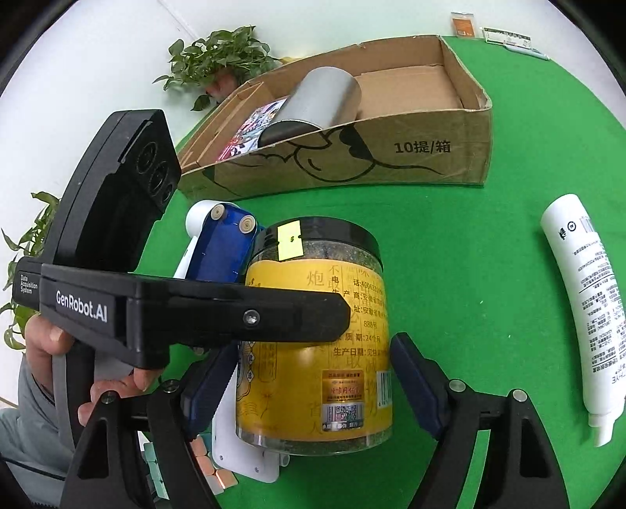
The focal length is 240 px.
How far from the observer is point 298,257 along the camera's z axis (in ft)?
0.360

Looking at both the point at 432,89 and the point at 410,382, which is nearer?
the point at 410,382

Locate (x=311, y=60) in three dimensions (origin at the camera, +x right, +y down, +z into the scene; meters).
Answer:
(0.008, -0.409, 0.351)

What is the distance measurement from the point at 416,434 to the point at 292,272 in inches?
5.81

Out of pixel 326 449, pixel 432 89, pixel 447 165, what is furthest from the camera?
pixel 432 89

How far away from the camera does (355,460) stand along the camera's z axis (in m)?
0.140

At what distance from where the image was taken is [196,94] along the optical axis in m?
0.887

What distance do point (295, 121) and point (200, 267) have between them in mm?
182

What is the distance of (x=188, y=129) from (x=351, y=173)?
108.1 centimetres

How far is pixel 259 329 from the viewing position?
3.08 inches

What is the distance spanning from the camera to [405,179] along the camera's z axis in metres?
0.223

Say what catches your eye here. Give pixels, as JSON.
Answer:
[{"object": "cardboard box", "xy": [391, 156]}, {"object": "white tube", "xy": [587, 313]}, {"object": "green table", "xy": [470, 251]}]

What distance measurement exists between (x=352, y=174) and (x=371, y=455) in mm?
262

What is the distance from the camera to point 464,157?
0.169 m

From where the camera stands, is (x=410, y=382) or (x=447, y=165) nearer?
(x=410, y=382)

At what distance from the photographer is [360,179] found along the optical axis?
246 millimetres

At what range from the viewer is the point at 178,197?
467mm

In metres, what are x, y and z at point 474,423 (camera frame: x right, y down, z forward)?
(0.054, 0.051, 0.053)
